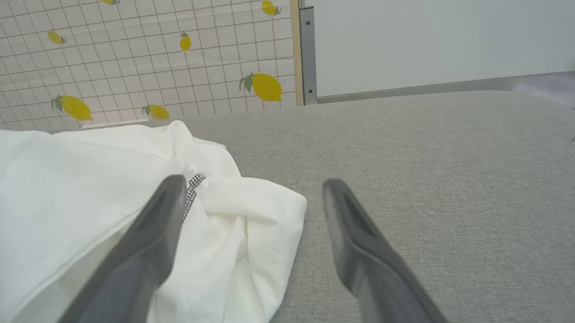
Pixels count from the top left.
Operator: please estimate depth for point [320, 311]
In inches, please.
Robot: ~8.9 inches.
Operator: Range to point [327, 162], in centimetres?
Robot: ~36.1 centimetres.
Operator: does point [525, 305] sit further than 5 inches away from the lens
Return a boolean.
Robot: True
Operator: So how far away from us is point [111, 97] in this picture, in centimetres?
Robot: ~97.6 centimetres.
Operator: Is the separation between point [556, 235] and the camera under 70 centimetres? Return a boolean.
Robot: True
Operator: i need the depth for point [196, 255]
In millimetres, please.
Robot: ~223 millimetres.
